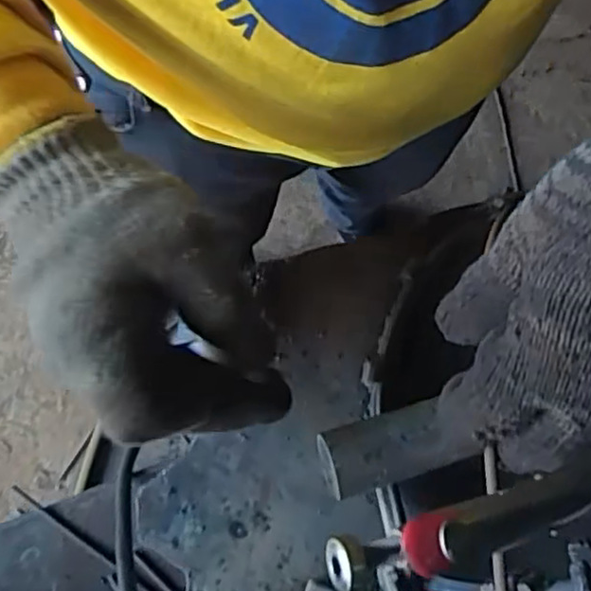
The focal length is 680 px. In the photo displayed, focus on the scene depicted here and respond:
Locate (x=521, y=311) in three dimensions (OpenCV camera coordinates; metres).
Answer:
(0.082, 0.005, 0.241)

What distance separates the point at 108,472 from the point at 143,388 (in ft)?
3.042

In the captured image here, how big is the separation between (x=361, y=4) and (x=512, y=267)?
11.7 centimetres

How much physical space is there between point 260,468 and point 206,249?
14.1 cm

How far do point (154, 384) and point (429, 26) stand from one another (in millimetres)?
180

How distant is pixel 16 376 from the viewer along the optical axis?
3.858 feet

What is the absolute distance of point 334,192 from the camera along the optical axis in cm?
110.3

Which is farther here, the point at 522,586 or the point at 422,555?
the point at 522,586

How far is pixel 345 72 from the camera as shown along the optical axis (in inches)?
11.65

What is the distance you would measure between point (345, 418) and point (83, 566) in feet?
1.269

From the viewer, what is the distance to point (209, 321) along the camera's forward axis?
267 millimetres

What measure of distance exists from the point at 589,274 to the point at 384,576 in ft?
0.627

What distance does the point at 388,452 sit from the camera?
31.9 centimetres

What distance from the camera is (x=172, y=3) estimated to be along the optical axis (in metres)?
0.288

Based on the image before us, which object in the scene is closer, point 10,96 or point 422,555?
point 422,555

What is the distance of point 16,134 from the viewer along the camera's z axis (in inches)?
10.84

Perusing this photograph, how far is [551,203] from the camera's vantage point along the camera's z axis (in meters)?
0.239

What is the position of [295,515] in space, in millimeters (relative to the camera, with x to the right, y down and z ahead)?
(2, 112, 353)

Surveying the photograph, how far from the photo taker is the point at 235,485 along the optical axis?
35.3 centimetres

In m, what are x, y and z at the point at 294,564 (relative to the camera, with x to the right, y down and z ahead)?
(0.001, 0.134, 0.348)
